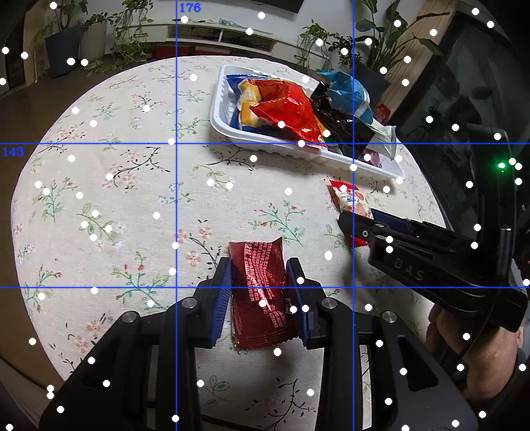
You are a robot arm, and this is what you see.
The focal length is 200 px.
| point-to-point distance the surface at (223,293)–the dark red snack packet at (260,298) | 26 mm |
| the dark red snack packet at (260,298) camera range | 108 mm |
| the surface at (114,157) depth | 147 mm |
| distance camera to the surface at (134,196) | 136 mm |
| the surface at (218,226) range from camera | 146 mm |
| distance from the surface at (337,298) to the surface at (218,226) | 106 mm |
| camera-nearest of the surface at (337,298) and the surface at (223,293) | the surface at (223,293) |
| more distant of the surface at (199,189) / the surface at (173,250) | the surface at (199,189) |
